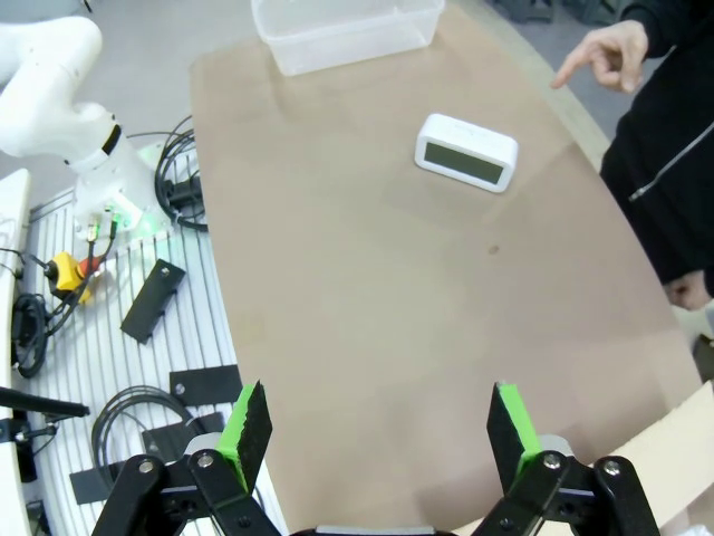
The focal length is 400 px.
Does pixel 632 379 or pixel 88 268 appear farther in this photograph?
pixel 88 268

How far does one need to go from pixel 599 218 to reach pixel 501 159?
193 millimetres

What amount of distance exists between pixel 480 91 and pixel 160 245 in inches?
25.44

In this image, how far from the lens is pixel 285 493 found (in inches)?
16.26

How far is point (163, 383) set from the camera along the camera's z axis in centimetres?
60.8

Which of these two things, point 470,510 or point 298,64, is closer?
point 470,510

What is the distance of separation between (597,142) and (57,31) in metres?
2.125

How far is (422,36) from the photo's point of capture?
638 mm

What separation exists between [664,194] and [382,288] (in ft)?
1.654

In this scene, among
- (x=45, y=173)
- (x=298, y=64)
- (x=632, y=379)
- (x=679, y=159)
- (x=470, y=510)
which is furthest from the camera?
(x=45, y=173)

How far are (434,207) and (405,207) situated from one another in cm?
4.0

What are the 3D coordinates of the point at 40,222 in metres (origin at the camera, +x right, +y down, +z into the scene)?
(-0.744, -0.128, 0.739)

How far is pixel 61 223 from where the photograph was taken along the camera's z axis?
734 mm

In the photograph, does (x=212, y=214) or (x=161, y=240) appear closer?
(x=212, y=214)

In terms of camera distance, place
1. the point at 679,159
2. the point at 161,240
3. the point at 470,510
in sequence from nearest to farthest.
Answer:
the point at 470,510 < the point at 679,159 < the point at 161,240

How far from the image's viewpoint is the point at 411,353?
1.541ft

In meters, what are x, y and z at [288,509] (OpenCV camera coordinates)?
(-0.078, 0.264, 0.405)

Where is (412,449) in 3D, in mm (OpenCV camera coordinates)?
(62, 194, 427)

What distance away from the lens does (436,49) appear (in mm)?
674

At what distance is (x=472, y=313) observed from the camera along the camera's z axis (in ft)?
1.588

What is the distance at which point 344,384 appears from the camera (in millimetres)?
459

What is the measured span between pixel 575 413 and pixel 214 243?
0.523m

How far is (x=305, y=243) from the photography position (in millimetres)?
529
